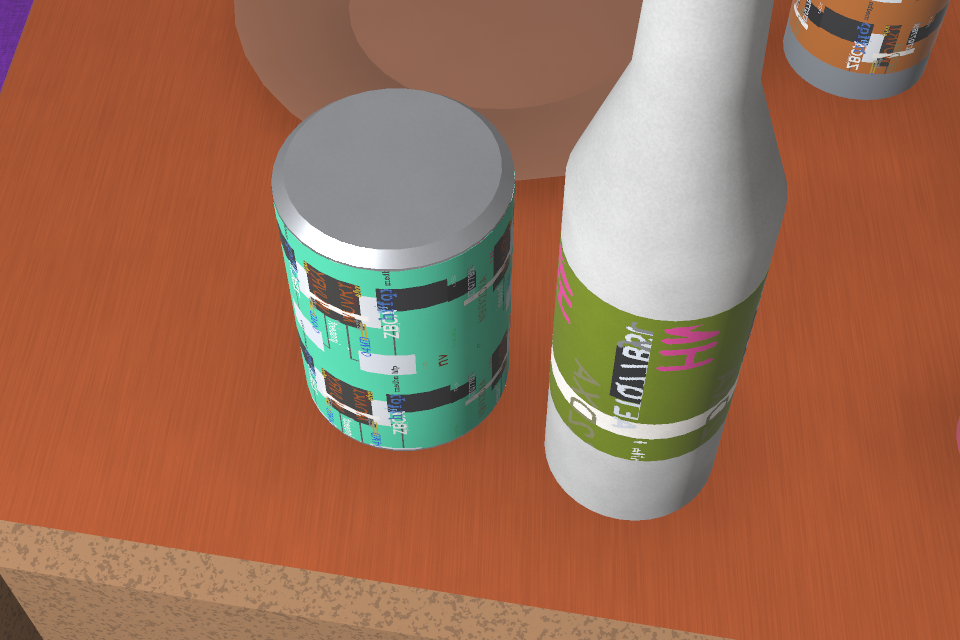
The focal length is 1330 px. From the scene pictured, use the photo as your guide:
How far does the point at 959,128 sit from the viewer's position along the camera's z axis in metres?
0.564

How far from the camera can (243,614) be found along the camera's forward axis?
0.310 m

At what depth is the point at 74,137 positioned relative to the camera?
1.837 feet

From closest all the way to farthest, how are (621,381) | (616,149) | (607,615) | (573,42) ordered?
(616,149)
(621,381)
(607,615)
(573,42)

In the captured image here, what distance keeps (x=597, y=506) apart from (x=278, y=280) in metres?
0.155

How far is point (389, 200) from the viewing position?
39.3 cm

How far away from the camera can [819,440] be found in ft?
1.551

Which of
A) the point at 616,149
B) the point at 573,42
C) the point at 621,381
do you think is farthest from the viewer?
the point at 573,42

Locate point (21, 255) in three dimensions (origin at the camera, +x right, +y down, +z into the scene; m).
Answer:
(-0.180, -0.025, 0.522)

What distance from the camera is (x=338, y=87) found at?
56.2cm

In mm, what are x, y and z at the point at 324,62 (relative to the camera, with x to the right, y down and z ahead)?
(-67, -111, 572)

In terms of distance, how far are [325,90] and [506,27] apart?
91 mm

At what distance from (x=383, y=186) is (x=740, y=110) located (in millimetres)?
119

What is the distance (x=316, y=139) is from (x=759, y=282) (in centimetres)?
14.1

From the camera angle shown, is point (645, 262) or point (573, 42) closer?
point (645, 262)

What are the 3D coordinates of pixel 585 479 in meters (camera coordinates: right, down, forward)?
(0.035, 0.053, 0.443)

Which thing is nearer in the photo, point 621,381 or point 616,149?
point 616,149

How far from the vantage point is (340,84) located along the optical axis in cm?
56.4

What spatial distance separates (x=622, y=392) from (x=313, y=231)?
0.102 m

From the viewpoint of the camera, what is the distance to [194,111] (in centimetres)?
56.9

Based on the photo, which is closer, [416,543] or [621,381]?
[621,381]

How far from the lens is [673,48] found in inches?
12.03

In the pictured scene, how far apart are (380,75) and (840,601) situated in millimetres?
290
